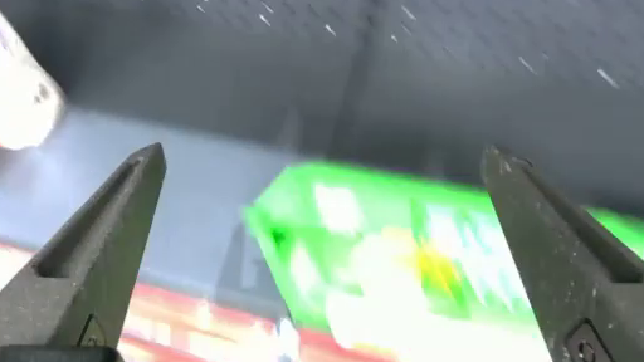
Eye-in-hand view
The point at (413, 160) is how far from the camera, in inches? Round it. I'd say 13 inches.
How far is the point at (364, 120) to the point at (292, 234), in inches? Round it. My estimate is 8 inches.
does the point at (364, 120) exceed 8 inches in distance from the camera yes
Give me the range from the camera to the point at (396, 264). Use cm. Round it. Around 19 centimetres.
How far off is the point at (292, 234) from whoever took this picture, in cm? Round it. Looks like 19 centimetres.
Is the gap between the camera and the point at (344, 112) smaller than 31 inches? yes
